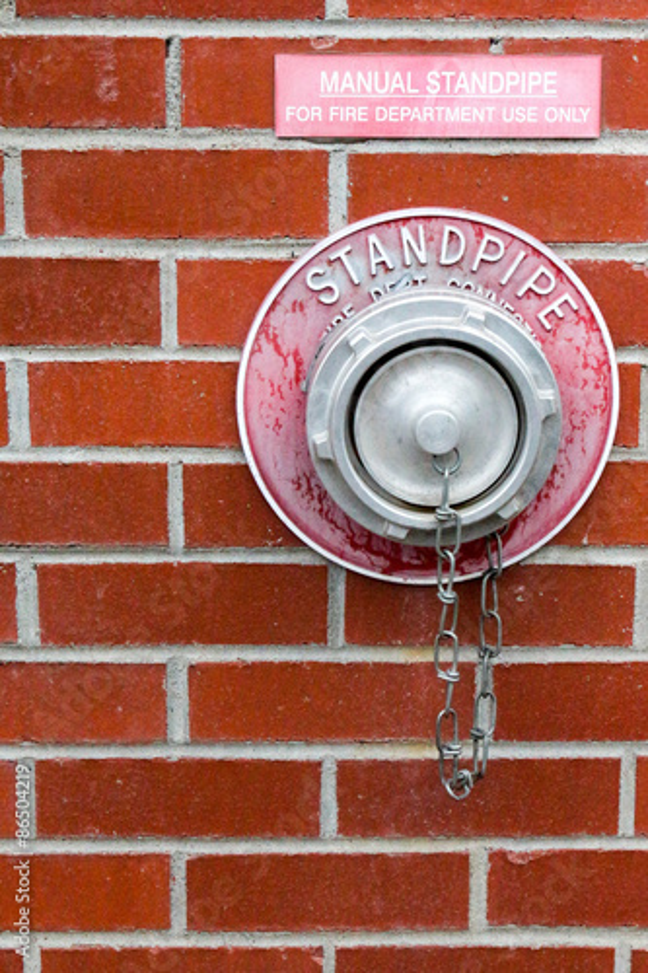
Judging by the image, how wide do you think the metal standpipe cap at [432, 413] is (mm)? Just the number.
159
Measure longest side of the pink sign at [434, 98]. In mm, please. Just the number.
212
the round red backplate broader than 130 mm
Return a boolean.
true
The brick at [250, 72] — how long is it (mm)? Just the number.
199
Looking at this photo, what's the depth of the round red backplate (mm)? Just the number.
1049
